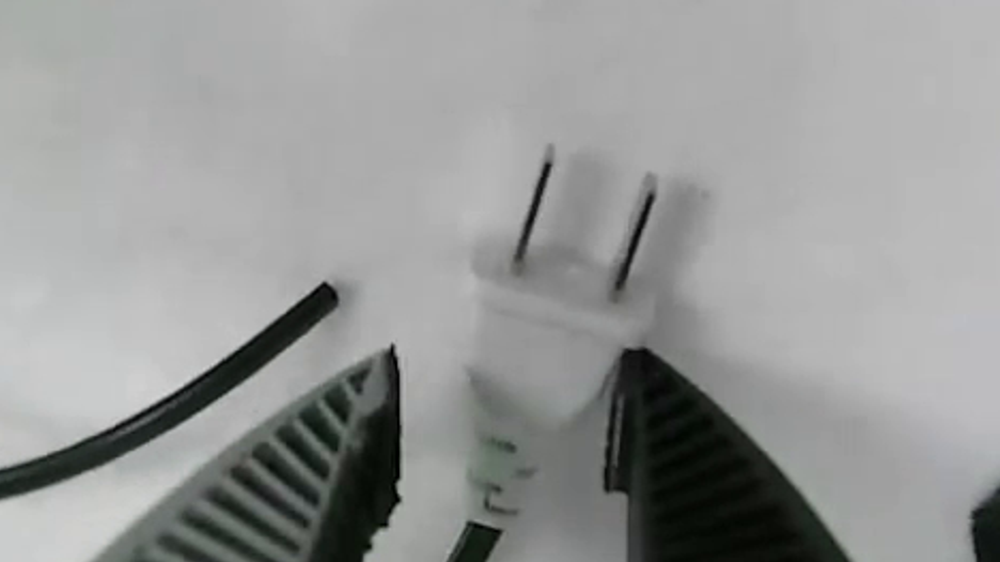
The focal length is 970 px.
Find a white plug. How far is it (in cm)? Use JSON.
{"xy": [558, 313], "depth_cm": 12.8}
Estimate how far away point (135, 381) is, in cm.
14.7
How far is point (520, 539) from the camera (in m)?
0.15
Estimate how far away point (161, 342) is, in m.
0.14
